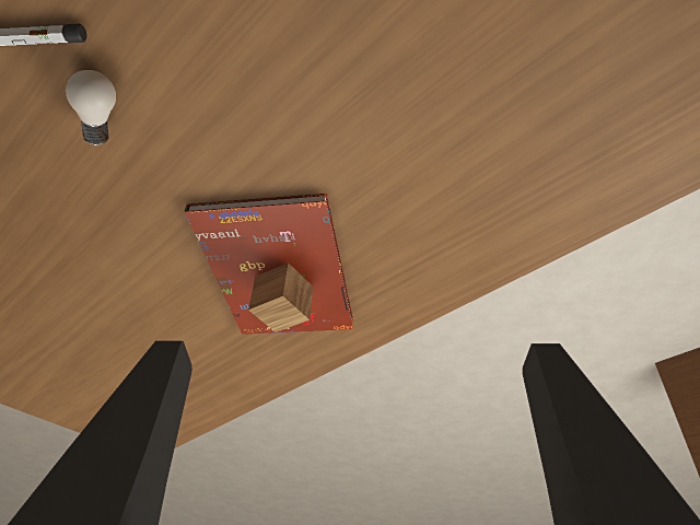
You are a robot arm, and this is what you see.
> nearer the camera? the pencil located at (43,35) or the book located at (269,245)
The pencil
> nearer the camera? the bulb located at (92,103) or the block located at (281,298)
The bulb
> nearer the camera? pixel (629,160) or pixel (188,295)
Pixel (629,160)
